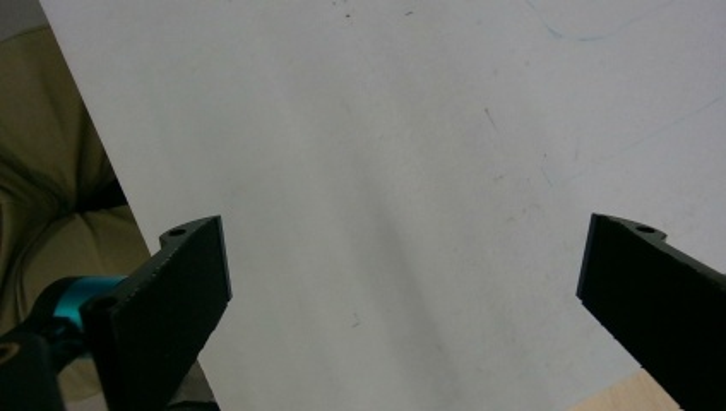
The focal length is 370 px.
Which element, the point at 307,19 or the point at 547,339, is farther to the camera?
the point at 307,19

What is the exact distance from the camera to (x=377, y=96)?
248mm

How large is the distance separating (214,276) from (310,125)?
0.554 ft

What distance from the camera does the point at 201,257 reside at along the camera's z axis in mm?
87

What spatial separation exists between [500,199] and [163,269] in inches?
8.32

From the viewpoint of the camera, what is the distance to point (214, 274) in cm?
9.4

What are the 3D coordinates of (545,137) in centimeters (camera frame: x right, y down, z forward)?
(11.9, -4.4, 24.2)

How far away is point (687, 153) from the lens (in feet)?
0.784

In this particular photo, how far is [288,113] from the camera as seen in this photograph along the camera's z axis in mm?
248

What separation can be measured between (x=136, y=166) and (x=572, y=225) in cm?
28.8

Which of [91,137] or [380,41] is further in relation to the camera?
[91,137]

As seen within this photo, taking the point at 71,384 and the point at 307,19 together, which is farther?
the point at 71,384

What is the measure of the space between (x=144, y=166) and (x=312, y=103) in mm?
120

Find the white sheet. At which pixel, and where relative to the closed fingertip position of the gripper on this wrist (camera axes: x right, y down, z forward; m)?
(386,154), offset (0.007, -0.039, 0.131)

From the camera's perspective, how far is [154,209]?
0.800 ft

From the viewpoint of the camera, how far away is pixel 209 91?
25.1 centimetres

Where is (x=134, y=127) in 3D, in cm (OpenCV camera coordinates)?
(-15.4, -5.2, 25.0)

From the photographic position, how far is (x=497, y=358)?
9.07 inches
